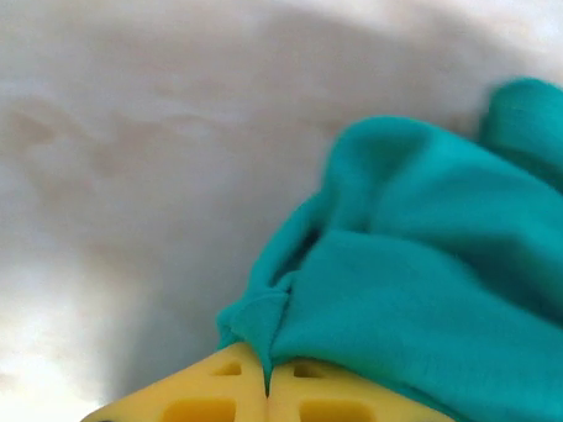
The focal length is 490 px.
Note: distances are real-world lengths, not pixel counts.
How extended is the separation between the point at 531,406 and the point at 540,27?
0.583ft

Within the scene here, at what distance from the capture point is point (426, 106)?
18.3 cm

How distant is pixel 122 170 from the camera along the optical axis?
0.463 feet

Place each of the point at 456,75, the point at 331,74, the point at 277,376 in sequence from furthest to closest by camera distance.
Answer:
the point at 456,75
the point at 331,74
the point at 277,376

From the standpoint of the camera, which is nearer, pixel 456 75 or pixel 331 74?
pixel 331 74

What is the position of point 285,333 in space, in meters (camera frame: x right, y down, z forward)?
(0.001, 0.021, 0.083)

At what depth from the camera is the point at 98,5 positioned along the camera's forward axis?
0.442 feet

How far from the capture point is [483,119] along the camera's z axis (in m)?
0.189

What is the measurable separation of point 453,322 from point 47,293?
10.8 centimetres

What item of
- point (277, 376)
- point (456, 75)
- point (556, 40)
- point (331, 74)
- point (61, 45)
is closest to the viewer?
point (277, 376)

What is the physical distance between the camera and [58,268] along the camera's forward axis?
0.447 ft

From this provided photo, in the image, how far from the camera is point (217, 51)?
0.150 metres

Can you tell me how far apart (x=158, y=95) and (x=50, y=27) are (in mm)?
35

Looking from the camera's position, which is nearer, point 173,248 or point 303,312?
point 303,312

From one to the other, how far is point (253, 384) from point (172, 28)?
0.110 metres

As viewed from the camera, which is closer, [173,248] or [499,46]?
[173,248]

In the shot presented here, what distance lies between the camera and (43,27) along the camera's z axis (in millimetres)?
130

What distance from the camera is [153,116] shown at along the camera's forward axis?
143mm

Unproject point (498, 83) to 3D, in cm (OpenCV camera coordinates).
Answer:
(8.7, -5.2, 19.7)

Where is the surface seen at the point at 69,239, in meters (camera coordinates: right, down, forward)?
(-0.061, 0.008, 0.137)

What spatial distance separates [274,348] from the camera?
83 mm

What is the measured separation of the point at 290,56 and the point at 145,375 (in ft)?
0.367
